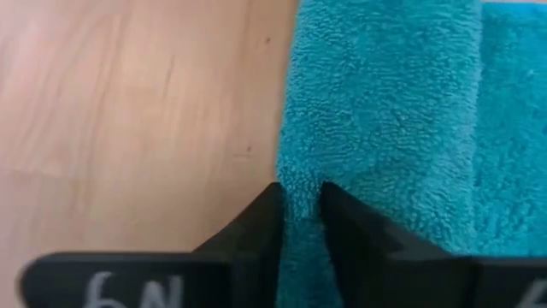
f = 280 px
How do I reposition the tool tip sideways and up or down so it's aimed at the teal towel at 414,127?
4.2cm to the right / 2.9cm up
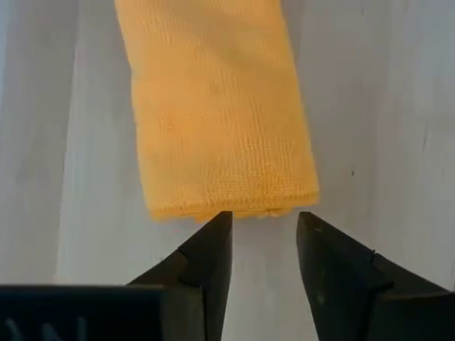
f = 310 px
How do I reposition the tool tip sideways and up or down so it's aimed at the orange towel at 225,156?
1.5cm to the left / 1.6cm up
